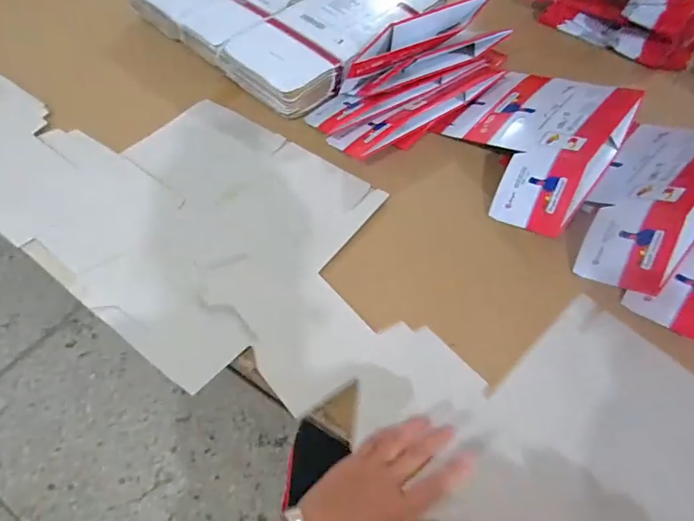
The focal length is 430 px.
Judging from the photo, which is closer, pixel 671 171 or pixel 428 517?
pixel 428 517

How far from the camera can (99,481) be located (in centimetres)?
113.5

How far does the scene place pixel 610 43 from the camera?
0.822 metres

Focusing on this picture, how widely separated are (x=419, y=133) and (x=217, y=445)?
0.924 metres

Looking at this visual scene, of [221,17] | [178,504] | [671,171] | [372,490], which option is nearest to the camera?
[372,490]

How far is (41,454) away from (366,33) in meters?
1.247

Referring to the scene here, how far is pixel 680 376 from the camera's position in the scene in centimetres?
46.3

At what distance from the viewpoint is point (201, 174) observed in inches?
27.47

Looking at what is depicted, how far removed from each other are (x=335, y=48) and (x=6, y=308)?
1290mm

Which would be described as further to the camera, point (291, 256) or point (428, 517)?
point (291, 256)

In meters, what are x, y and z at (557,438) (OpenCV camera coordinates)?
(0.246, 0.206, 0.478)

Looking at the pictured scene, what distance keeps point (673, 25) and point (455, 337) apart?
0.740 meters

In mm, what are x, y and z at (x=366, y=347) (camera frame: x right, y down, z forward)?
(26, 105, 526)

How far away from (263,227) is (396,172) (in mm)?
226

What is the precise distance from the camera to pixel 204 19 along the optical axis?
819 millimetres

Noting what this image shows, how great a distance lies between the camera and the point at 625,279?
0.506 meters

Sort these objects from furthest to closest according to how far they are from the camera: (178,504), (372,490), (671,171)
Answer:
(178,504) → (671,171) → (372,490)

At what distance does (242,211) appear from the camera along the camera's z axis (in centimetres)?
66.5

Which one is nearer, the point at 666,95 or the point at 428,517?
the point at 428,517

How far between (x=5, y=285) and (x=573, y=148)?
5.332ft

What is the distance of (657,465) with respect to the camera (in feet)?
1.500

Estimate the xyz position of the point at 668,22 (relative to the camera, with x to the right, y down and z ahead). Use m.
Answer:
(0.609, -0.452, 0.732)

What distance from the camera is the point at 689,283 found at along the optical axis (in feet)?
1.624
